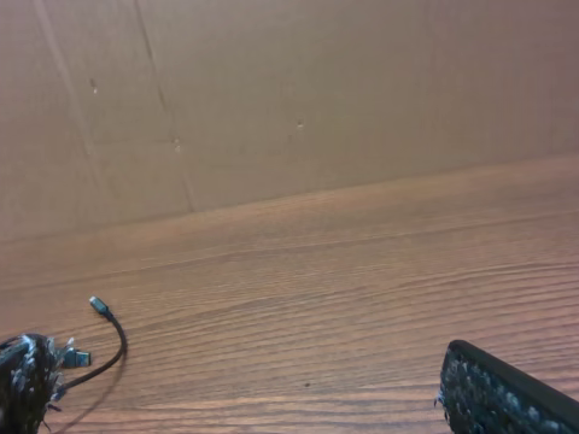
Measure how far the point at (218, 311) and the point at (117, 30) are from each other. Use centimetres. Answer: 41.5 centimetres
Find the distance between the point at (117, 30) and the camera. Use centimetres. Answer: 52.4 centimetres
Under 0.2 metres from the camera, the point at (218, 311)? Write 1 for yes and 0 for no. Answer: 0
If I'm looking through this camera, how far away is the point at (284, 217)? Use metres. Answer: 0.572 metres
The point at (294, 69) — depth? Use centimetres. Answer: 55.5 centimetres
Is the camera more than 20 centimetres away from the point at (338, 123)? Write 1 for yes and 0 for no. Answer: 1
